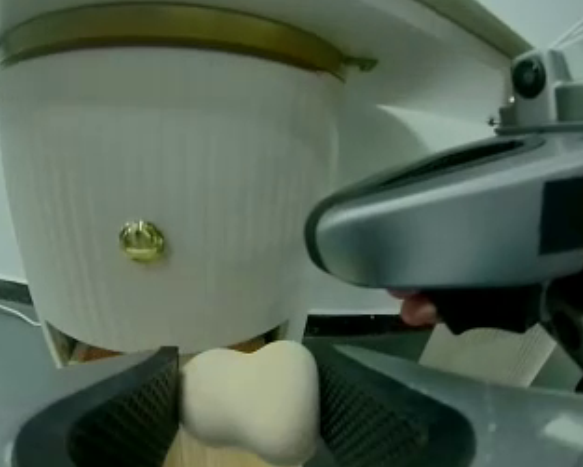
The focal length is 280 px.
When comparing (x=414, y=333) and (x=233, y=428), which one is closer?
(x=233, y=428)

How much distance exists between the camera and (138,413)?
0.213ft

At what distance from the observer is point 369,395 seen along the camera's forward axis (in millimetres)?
69

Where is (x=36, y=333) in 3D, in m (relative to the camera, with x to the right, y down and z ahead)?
(-0.695, 0.297, 0.577)

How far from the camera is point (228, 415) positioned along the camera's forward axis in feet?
0.283

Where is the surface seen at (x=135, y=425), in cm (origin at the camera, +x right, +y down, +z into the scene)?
(-4.1, 5.4, 6.3)

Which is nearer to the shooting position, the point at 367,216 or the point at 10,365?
the point at 367,216

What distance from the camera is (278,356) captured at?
95 mm

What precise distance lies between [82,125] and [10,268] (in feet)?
2.857

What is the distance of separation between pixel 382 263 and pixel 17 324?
982mm

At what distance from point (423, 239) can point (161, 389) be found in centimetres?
9.0

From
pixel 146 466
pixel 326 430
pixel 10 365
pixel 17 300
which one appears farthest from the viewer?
pixel 17 300

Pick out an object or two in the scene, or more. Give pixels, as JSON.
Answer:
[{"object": "brass knob", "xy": [144, 237]}]

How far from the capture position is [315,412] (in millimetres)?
89

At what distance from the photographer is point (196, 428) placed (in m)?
0.088

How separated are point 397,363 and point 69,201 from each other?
205 mm

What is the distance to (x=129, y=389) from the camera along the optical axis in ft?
0.201

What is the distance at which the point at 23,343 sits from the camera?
53.8 cm
